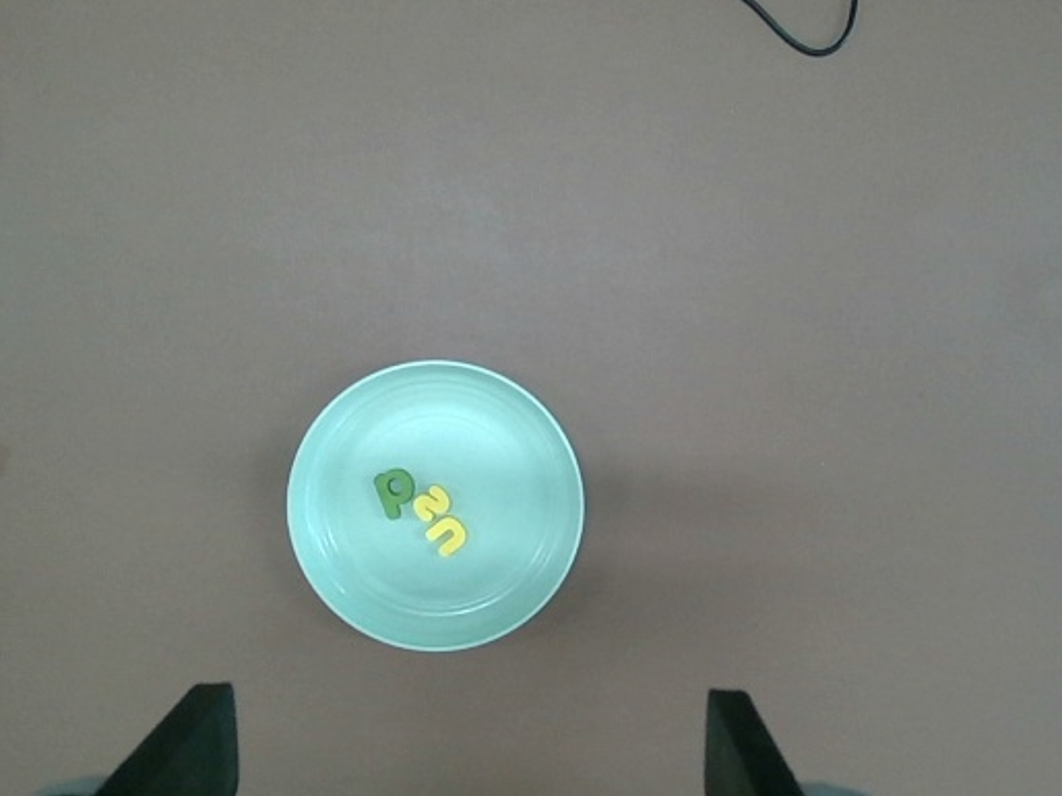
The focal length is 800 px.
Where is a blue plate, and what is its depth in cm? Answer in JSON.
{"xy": [436, 513], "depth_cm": 55.6}
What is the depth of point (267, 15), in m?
0.525
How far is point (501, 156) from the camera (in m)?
0.540
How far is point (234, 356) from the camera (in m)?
0.547
